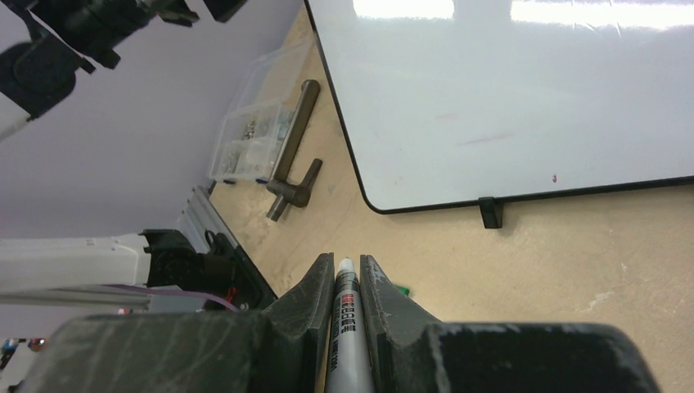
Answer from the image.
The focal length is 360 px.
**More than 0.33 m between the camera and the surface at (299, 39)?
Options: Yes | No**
Yes

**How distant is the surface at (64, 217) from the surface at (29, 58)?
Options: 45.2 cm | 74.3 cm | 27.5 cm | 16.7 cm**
45.2 cm

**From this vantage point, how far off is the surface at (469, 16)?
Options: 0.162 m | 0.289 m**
0.289 m

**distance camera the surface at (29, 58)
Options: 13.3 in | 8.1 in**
13.3 in

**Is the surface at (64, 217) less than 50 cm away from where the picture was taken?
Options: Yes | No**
No

